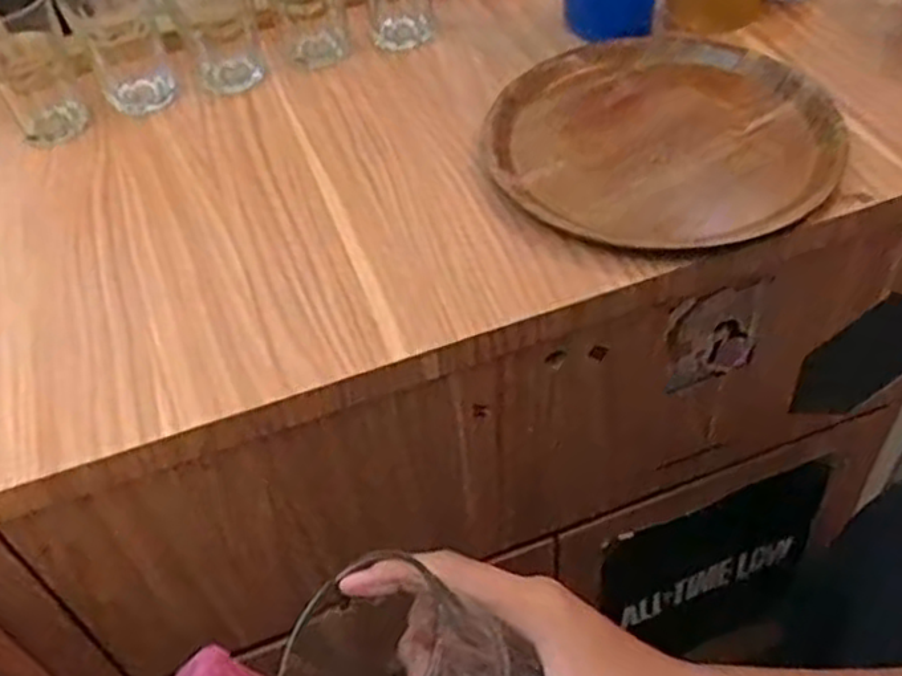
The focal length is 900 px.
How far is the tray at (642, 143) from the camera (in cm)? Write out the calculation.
Opposite edges: (480, 143), (848, 143)
Actual size: about 31.3 cm
Size in the image = 848 - 480 = 368 px
Distance = focal length * actual size / size in the image = 900 * 31.3 / 368 = 76.5 cm
